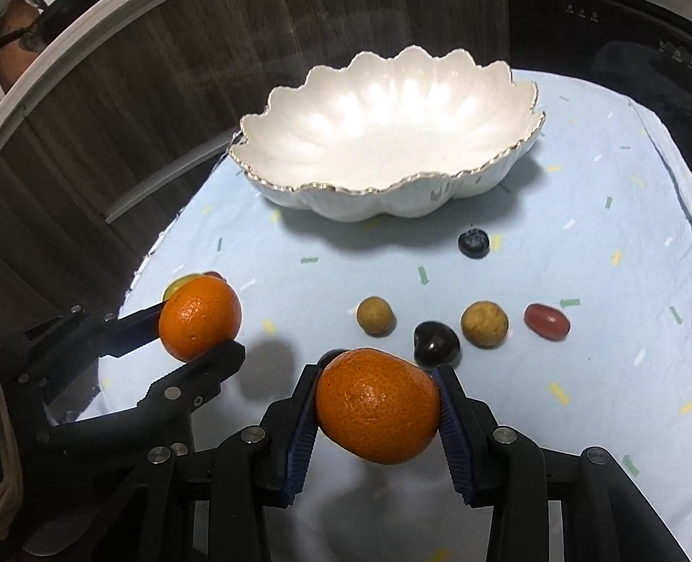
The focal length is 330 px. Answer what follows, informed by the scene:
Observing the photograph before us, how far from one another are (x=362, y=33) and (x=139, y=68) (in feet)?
1.38

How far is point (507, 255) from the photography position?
0.21 meters

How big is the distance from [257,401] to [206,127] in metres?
0.57

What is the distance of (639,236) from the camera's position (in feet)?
0.59

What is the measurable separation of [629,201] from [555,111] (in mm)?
165

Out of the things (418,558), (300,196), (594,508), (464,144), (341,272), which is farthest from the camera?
(464,144)

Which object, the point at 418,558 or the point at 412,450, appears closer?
the point at 412,450

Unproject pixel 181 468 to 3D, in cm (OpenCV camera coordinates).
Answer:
(-4.3, 4.7, 6.6)

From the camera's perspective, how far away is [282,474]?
0.07 meters

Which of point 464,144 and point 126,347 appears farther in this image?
point 464,144

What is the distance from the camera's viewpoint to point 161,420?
0.321 ft

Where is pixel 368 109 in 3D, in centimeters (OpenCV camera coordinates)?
(2.4, -20.7, 35.7)

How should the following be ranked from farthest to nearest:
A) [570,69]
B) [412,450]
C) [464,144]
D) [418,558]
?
[570,69]
[464,144]
[418,558]
[412,450]

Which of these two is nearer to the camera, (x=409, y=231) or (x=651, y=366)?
(x=651, y=366)

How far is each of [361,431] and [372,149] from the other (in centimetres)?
29.0

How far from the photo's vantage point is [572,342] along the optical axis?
0.531 feet

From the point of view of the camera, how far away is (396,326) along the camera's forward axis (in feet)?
0.67

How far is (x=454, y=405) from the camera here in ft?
0.28

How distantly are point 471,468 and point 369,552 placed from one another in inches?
4.67

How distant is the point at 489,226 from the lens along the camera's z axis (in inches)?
9.05

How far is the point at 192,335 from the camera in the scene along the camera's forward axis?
141 mm

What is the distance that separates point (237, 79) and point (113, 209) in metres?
0.40

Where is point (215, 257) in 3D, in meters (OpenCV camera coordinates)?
(-0.123, -0.022, 0.290)
